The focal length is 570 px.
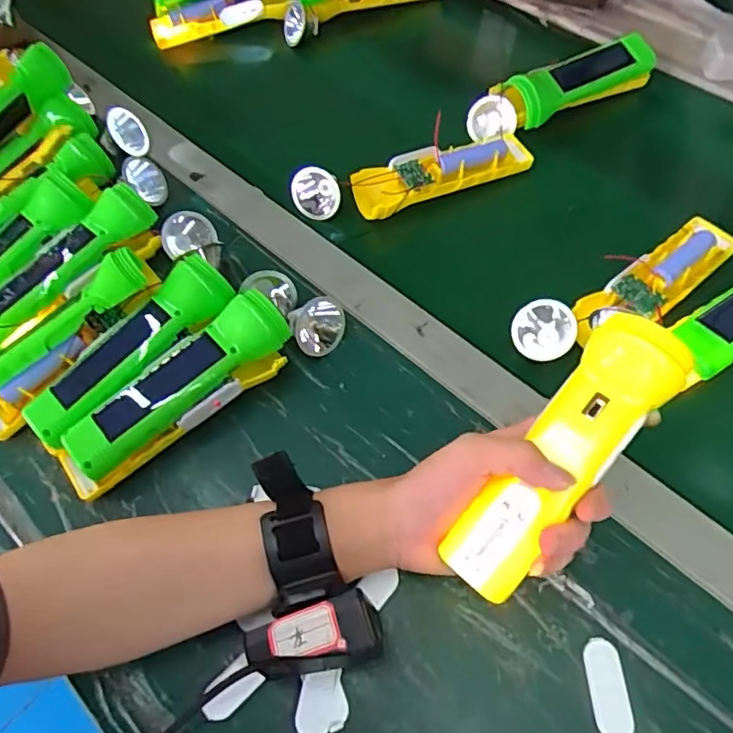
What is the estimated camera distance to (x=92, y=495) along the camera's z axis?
380 mm

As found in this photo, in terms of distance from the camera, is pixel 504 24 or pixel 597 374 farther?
pixel 504 24

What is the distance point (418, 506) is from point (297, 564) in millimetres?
73

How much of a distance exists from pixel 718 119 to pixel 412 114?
357 millimetres

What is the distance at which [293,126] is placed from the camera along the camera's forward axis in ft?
2.566

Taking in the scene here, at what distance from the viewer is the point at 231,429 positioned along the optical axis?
0.408m

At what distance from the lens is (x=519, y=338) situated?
0.426m

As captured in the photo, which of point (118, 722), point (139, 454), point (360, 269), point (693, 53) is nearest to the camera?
point (118, 722)

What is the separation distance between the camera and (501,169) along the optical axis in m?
0.512

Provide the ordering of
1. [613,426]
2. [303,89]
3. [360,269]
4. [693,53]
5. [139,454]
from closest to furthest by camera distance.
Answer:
[613,426], [139,454], [360,269], [693,53], [303,89]

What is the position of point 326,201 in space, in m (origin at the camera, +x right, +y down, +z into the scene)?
(-0.036, -0.148, 0.517)

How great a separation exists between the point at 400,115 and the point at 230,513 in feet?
2.020

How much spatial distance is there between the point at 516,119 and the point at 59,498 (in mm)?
498

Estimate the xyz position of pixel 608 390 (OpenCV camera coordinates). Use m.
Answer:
(0.126, 0.013, 0.299)

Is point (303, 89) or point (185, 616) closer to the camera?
point (185, 616)

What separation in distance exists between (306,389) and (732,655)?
0.305 metres

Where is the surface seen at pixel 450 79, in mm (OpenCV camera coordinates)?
(106, -364, 729)

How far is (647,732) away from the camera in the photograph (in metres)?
0.310

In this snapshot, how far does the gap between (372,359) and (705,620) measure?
0.263m

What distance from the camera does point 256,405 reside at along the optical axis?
417mm

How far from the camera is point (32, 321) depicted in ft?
1.385

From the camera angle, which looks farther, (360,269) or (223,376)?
(360,269)

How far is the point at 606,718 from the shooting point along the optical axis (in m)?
0.312
